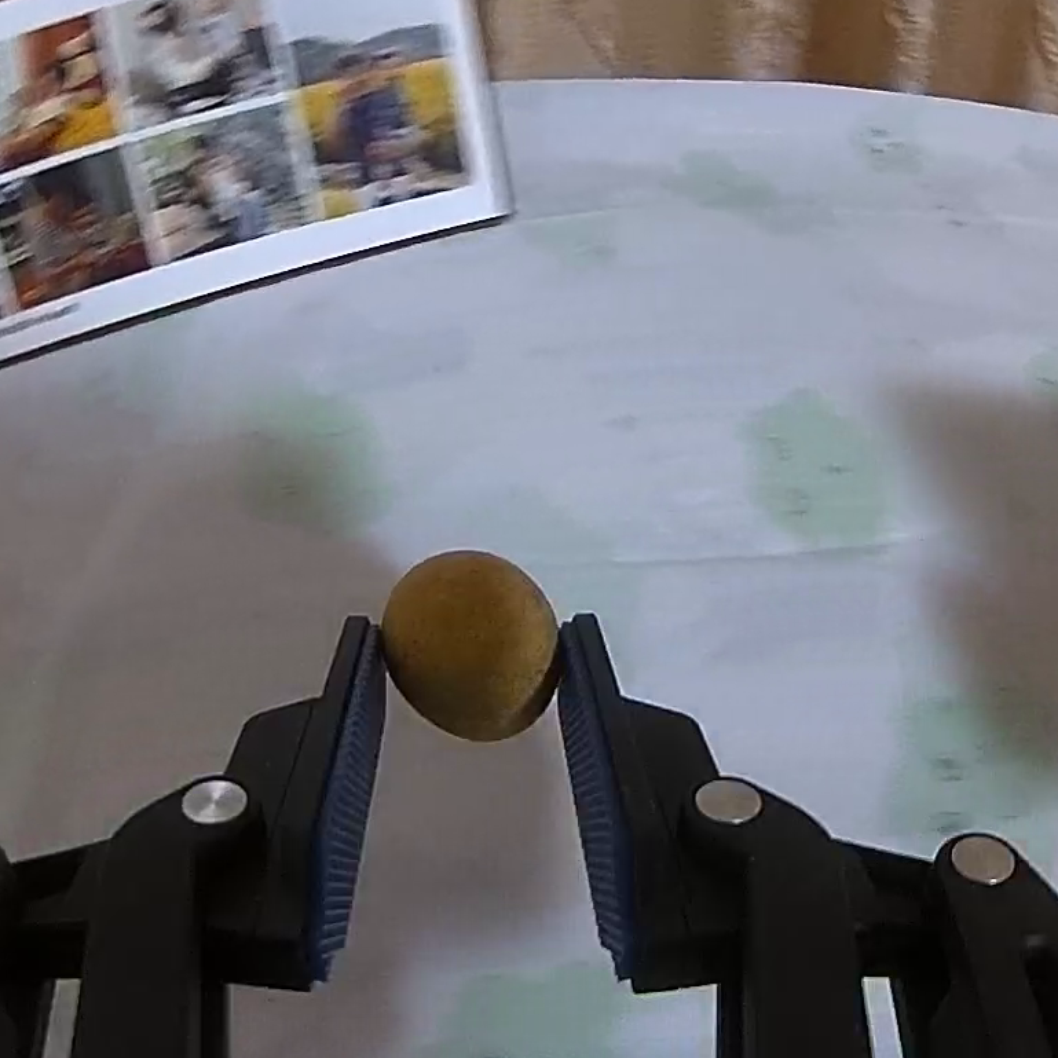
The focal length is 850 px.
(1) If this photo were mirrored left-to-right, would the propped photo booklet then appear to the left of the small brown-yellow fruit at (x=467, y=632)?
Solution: no
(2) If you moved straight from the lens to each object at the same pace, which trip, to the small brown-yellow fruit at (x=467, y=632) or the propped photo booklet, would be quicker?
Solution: the small brown-yellow fruit
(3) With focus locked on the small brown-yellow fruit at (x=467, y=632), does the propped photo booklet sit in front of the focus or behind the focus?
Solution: behind the focus
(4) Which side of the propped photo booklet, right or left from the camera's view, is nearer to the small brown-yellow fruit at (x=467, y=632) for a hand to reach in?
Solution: right
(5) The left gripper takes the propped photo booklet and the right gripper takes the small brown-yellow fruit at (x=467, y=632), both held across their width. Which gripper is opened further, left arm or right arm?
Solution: left arm
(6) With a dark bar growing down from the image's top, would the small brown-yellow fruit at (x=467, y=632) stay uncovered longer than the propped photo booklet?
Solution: yes
